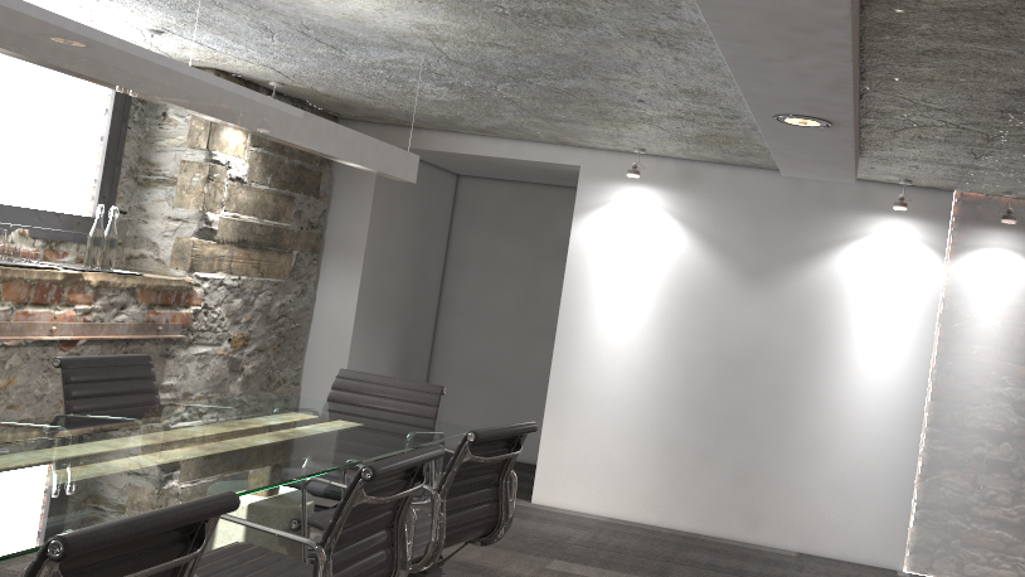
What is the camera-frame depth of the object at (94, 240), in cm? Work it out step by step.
Opposite edges: (100, 203), (90, 269)
Physical span across the line of sight ≈ 30.5 cm
Apparent span = √((100 - 90)² + (269 - 203)²) = 67 px
Focal length ≈ 1120 px
Depth = focal length · physical span / apparent span = 1120 · 30.5 / 67 = 509.9 cm
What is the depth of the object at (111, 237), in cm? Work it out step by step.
Opposite edges: (115, 205), (107, 270)
Physical span across the line of sight ≈ 30.1 cm
Apparent span = √((115 - 107)² + (270 - 205)²) = 65 px
Depth = focal length · physical span / apparent span = 1120 · 30.1 / 65 = 518.6 cm
